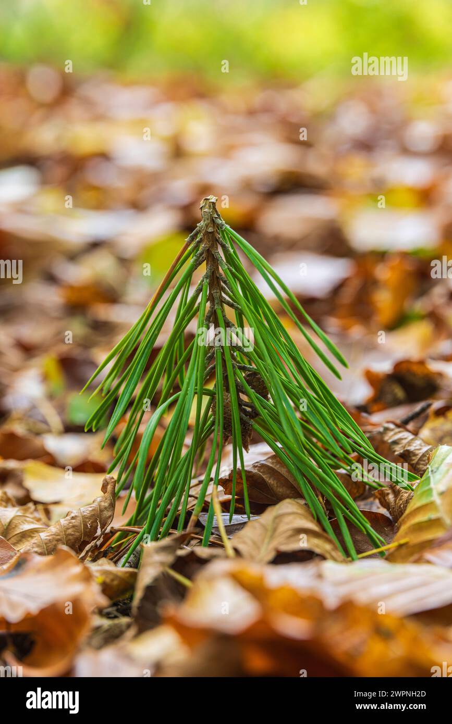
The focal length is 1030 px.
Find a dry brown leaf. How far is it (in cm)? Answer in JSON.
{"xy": [284, 534], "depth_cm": 44.8}
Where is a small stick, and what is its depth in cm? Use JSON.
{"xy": [221, 525], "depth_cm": 44.1}
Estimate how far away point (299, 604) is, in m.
0.37
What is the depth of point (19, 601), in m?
0.44
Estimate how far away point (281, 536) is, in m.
0.45
